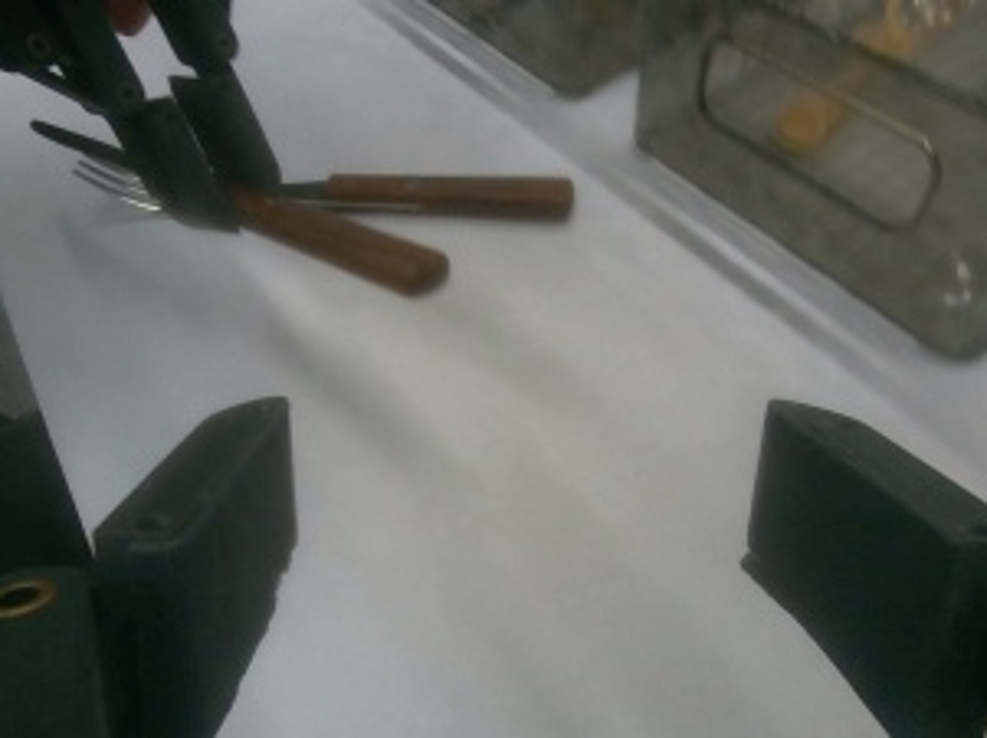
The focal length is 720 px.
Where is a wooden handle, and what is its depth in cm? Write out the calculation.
Position in the image: (496, 198)
Endpoints: (326, 194), (571, 199)
Size in pixels = √((571 − 326)² + (199 − 194)²) = 245 px
Real size ≈ 9.6 cm
Distance = focal length × real size ÷ size in pixels = 720 × 9.6 ÷ 245 = 28.2 cm
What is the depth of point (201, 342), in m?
0.254
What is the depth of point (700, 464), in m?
0.208
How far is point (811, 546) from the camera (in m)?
0.086
